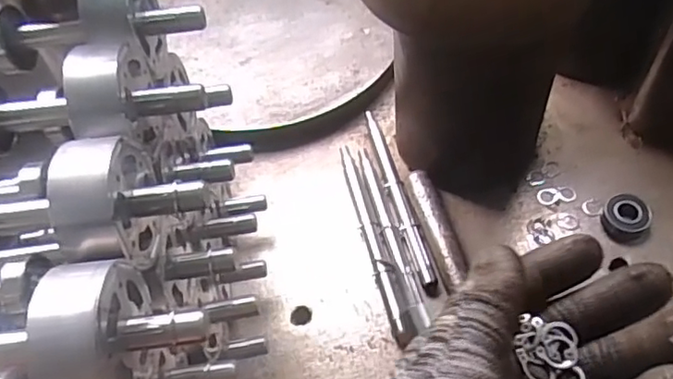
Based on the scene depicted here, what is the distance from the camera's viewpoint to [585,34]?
1.620ft

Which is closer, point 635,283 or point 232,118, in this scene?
point 635,283

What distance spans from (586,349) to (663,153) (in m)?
0.292

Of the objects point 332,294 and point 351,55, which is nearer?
point 332,294

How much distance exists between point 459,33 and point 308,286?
7.98 inches

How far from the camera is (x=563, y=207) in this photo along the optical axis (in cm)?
43.7

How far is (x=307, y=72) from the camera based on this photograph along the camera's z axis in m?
0.514

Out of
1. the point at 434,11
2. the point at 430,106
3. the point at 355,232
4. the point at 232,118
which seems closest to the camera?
the point at 434,11

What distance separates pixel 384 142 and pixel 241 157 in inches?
5.33

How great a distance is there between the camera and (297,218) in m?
0.456

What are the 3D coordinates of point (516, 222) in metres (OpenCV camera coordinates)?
(0.134, 0.025, 0.435)

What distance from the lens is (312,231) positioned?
449mm

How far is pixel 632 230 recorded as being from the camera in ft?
1.354

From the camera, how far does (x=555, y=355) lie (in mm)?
226

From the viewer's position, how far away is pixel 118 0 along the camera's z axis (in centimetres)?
28.2

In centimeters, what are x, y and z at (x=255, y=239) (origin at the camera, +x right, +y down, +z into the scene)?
(-5.8, 3.7, 44.8)

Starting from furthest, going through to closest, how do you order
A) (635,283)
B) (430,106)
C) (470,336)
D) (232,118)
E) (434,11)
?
(232,118) → (430,106) → (434,11) → (635,283) → (470,336)

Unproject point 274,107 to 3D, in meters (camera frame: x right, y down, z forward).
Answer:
(-0.049, -0.066, 0.493)

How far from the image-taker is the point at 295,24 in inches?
21.59

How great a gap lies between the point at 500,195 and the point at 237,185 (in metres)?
0.203

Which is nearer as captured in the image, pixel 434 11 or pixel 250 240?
pixel 434 11

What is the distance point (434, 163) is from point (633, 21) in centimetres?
20.7
